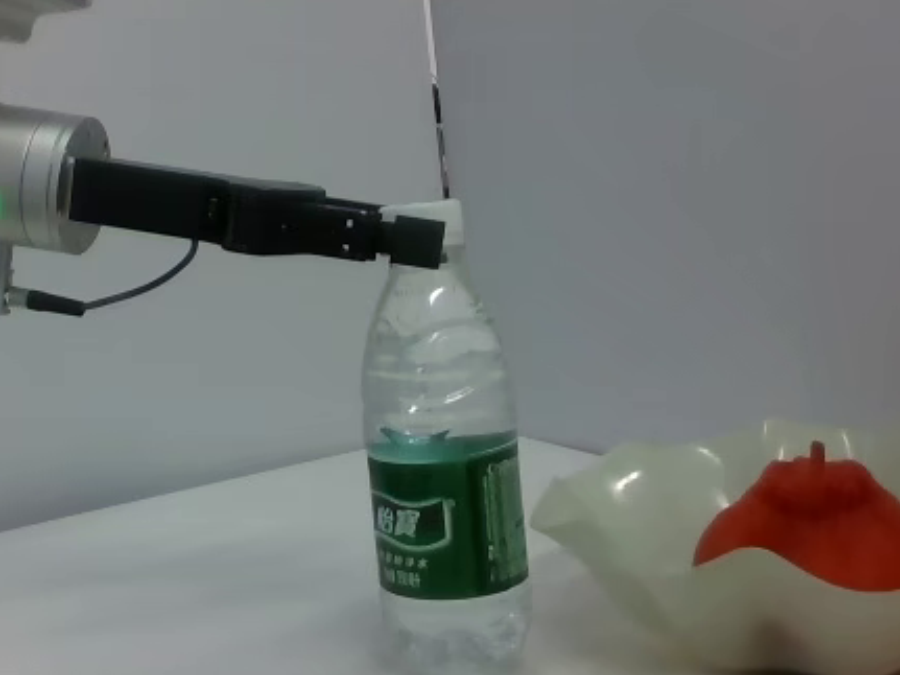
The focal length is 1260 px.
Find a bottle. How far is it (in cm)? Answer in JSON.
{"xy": [439, 406], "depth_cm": 47.1}
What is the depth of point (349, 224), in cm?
47.1
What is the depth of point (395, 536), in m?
0.484
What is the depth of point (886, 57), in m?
0.585
